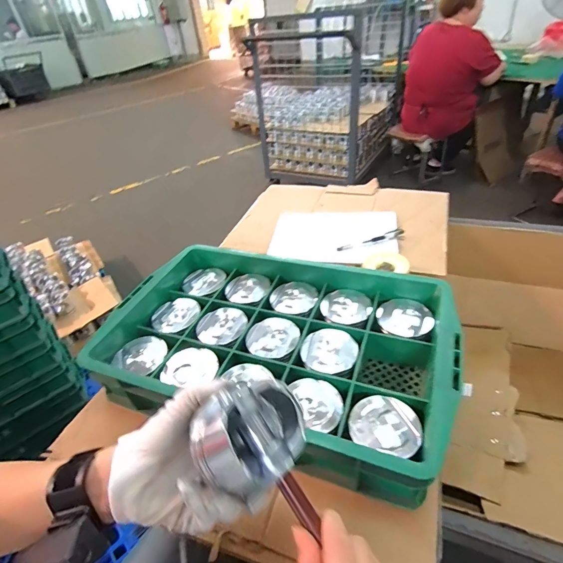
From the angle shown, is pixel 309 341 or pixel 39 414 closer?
pixel 309 341

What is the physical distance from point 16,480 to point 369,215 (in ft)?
2.64

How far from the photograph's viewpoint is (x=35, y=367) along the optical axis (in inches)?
37.75

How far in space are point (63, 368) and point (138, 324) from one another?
586 mm

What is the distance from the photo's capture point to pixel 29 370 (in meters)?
0.95

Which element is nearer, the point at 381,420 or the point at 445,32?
the point at 381,420

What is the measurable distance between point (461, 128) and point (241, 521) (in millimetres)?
2464

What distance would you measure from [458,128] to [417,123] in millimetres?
252

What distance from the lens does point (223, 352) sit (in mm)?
546

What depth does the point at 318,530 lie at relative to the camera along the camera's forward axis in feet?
0.90

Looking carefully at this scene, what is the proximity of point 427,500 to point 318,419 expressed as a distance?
15.6cm

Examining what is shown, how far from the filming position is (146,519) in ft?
0.93

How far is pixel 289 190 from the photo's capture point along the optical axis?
1042 millimetres

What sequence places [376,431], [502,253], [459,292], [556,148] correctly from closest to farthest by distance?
[376,431] < [502,253] < [459,292] < [556,148]

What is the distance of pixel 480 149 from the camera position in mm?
2460

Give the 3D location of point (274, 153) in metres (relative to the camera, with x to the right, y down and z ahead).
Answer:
(-0.051, -0.901, 2.492)

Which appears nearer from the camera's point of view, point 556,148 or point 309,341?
point 309,341

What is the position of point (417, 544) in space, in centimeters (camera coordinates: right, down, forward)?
(14.7, 28.5, 38.2)

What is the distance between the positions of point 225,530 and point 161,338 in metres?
0.29

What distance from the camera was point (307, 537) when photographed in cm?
27.5

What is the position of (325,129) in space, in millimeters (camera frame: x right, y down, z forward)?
(274, -957, 2216)

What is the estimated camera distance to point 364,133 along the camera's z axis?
237.1cm

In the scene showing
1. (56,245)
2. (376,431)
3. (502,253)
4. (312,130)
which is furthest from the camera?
(312,130)
